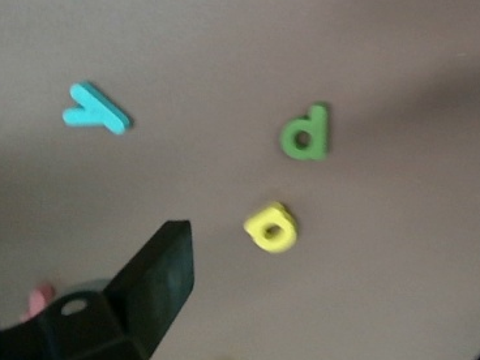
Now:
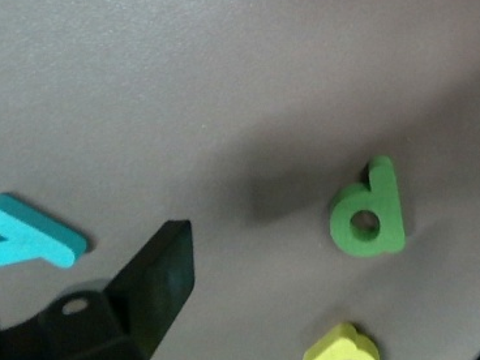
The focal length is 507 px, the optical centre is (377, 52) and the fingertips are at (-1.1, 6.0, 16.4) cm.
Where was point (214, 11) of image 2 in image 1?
out of view
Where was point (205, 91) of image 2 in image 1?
[223, 43]
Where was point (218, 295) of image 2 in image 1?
[202, 170]
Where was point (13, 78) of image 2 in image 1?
[110, 12]
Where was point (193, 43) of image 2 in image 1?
[224, 13]
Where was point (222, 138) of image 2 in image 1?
[227, 73]
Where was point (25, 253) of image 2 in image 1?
[94, 119]
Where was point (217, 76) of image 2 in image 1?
[233, 35]
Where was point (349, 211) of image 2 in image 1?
[293, 129]
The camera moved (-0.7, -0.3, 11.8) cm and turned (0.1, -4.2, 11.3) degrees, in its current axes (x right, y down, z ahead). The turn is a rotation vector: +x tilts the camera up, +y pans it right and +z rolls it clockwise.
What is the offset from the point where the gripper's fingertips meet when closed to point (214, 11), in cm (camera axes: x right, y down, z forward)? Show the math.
Same point in image 1: out of view, so can't triangulate
Depth by eye: about 15.8 cm
Right of the camera = (x - centre x) * depth / focal length = (214 - 377) * 15.8 / 507 = -5.1 cm
Down from the camera = (y - centre y) * depth / focal length = (11 - 52) * 15.8 / 507 = -1.3 cm
From the fingertips = (right, down, depth) - fingertips = (-5.1, -1.3, 15.8) - (-1.1, 6.0, 16.4) = (-4.0, -7.3, -0.6) cm
Between the fingers? no
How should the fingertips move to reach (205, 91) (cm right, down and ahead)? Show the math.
Same point in image 1: (223, 43)
Lens distortion: small
Corrected for the turn = (223, 43) rotated by (-0.1, 4.2, -11.3) degrees = (264, 70)
Shift in x = 264 - 205 = 59 px
Pixels from centre = 264 - 377 = -113 px
Depth = (focal length * move right - pixels from centre * move ahead) / shift = (507 * (-0.7) - (-113) * 11.8) / 59 = (-354.9 - (-1333.4)) / 59 = 978.5 / 59 = 16.6 cm
Right of the camera = (x - centre x) * depth / focal length = (205 - 377) * 16.6 / 507 = -5.6 cm
Down from the camera = (y - centre y) * depth / focal length = (91 - 52) * 16.6 / 507 = 1.3 cm
From the fingertips = (right, down, depth) - fingertips = (-5.6, 1.3, 16.6) - (-1.1, 6.0, 16.4) = (-4.5, -4.7, 0.2) cm
Between the fingers? no
